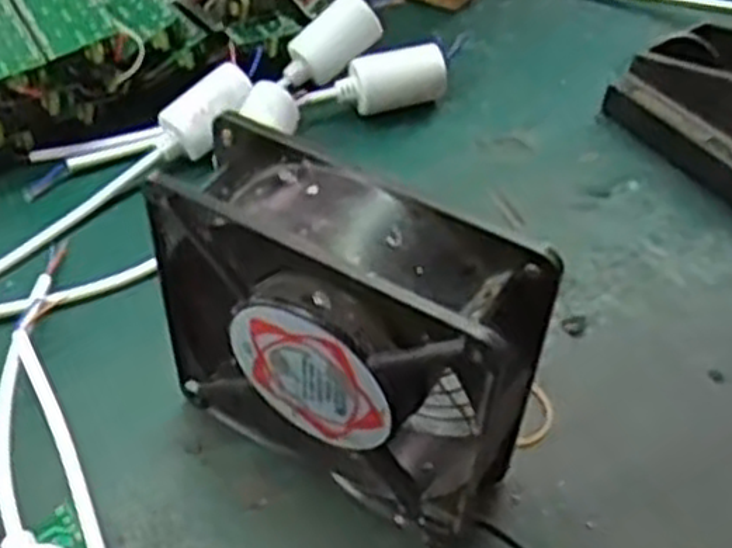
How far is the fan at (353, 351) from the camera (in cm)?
31.4
